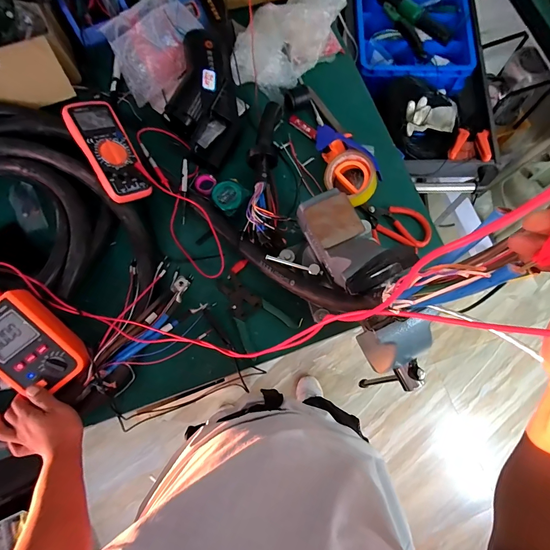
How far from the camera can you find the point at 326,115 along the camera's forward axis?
0.711 m

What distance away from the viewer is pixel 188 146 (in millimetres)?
696

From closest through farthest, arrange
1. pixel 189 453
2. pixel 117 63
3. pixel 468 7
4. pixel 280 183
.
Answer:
1. pixel 189 453
2. pixel 280 183
3. pixel 117 63
4. pixel 468 7

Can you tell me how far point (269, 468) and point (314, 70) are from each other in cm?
79.9

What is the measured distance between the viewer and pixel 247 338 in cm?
57.9

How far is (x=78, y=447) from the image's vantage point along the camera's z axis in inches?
18.46

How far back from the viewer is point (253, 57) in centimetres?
72.2

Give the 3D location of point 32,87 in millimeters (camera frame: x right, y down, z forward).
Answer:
(-496, -378, 739)

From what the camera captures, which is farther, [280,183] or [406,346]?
[280,183]

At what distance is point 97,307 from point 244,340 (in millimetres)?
305

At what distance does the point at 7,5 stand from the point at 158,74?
0.323 metres

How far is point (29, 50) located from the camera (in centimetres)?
69.8

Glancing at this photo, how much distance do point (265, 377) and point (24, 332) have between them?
0.980m

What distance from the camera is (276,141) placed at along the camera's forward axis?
710mm

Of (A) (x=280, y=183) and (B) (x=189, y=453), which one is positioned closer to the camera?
(B) (x=189, y=453)

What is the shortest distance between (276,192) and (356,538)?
580mm

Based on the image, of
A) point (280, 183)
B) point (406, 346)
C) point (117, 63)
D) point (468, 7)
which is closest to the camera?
point (406, 346)

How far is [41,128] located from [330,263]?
2.050 ft

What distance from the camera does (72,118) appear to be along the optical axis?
1.953 ft

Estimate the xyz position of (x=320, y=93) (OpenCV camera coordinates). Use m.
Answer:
(0.107, -0.401, 0.769)

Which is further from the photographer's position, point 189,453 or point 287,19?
point 287,19

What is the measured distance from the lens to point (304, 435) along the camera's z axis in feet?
1.174

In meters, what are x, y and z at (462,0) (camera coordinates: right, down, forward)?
(0.514, -0.733, 0.931)
